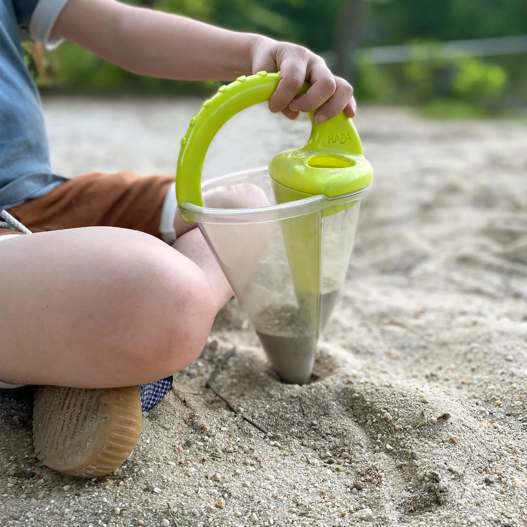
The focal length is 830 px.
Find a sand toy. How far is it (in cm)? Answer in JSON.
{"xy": [279, 223], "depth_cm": 70.2}
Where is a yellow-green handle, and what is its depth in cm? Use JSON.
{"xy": [287, 161], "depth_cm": 71.4}
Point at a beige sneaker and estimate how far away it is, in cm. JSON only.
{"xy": [85, 428], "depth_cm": 64.9}
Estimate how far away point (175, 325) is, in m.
0.623
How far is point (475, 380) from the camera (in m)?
0.799
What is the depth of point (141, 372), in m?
0.632
